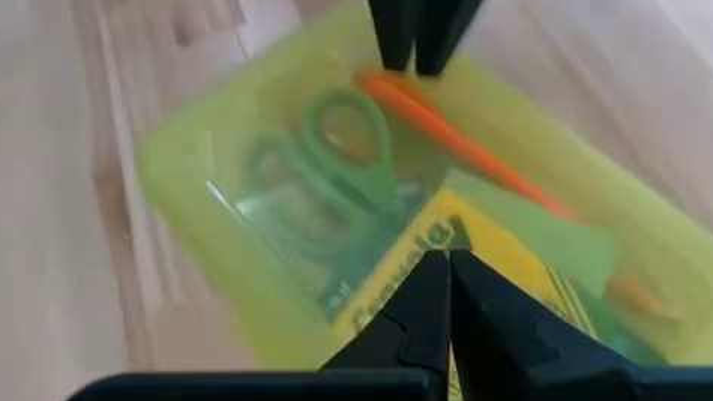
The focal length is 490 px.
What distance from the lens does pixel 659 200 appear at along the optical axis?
21.9 cm

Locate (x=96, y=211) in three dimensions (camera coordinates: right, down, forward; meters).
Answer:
(-0.136, 0.005, 0.271)

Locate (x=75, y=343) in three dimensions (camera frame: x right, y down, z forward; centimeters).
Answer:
(-13.1, 6.7, 24.3)

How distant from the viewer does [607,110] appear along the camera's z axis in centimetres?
24.2

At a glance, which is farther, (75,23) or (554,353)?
(75,23)

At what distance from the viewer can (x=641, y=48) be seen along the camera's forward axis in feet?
0.830

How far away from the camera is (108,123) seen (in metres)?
0.294

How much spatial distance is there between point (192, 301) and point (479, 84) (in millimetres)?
185

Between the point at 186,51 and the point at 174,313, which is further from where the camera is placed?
the point at 186,51

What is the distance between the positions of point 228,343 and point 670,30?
11.34 inches

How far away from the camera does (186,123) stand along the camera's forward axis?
0.932ft

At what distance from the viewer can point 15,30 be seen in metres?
0.340

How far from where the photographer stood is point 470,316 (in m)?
0.079

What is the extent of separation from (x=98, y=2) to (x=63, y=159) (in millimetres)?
122

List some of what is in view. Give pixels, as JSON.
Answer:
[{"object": "orange pencil", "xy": [472, 147]}, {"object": "green-handled scissors", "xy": [329, 153]}]

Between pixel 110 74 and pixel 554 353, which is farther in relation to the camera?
pixel 110 74

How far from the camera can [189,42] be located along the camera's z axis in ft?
1.017

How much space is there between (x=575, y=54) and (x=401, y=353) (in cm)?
25.2
